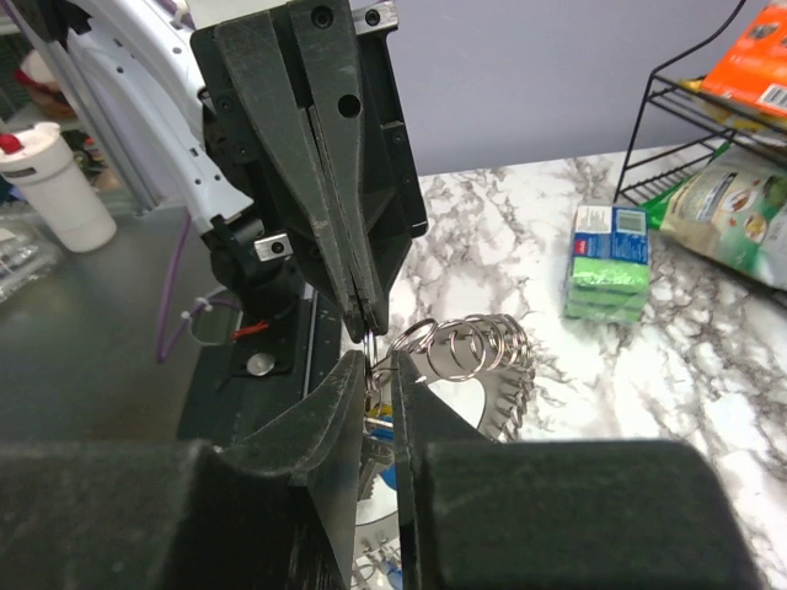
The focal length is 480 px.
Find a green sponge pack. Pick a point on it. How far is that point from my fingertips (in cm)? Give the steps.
Where the fingertips would meet: pixel (376, 361), depth ~ 14.9 cm
Green sponge pack: pixel (608, 282), depth ~ 47.0 cm
Ahead = object depth - fingertip depth = 47.0 - 14.9 = 32.1 cm
Right of the fingertips ~ 21.3 cm
Down from the fingertips ~ -3.5 cm
Straight-line distance = sqrt(ahead**2 + right**2 + down**2) = sqrt(32.1**2 + 21.3**2 + (-3.5)**2) = 38.7 cm
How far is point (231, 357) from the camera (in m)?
0.538
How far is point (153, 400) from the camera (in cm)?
51.2
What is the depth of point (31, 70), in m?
1.923
